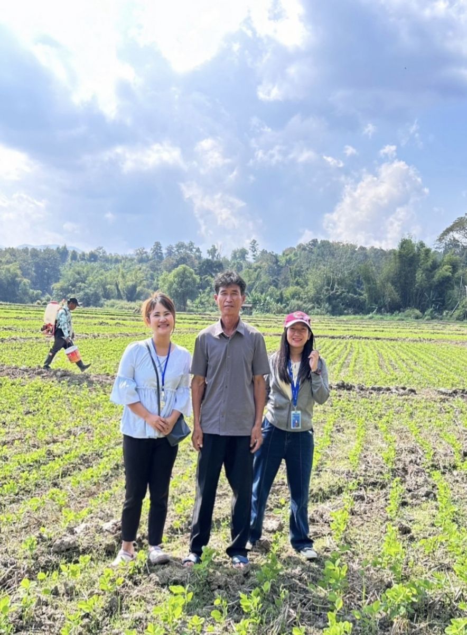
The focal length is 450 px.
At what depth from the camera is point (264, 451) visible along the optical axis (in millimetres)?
3855

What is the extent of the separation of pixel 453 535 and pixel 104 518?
3.10 m

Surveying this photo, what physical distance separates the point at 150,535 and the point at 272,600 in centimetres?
105

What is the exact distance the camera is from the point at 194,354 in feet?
11.7

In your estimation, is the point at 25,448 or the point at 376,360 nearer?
the point at 25,448

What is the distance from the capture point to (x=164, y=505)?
11.7 feet

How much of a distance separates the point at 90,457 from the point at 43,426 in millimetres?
1654

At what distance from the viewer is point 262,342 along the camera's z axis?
356 cm

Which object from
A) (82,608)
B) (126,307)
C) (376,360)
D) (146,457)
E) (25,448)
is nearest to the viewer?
(82,608)

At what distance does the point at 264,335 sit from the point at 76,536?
27.2 m

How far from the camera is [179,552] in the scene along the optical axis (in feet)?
12.5

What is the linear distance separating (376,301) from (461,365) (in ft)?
172

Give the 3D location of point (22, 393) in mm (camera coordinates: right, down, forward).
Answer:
(-4396, 1590, 9469)

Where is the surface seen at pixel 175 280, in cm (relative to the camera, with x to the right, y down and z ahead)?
(-972, -620, 7569)

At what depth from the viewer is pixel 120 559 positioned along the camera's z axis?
3471 millimetres

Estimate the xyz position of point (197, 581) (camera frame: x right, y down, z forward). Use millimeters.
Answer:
(-261, 1929, 3322)

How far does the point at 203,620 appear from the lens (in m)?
2.74

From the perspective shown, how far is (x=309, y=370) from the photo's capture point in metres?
3.82

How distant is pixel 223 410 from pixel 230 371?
30cm

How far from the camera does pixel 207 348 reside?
11.6ft

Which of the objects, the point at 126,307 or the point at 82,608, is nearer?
the point at 82,608

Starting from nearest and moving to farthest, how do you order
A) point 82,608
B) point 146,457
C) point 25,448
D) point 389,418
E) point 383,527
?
point 82,608 < point 146,457 < point 383,527 < point 25,448 < point 389,418

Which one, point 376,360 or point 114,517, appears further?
point 376,360
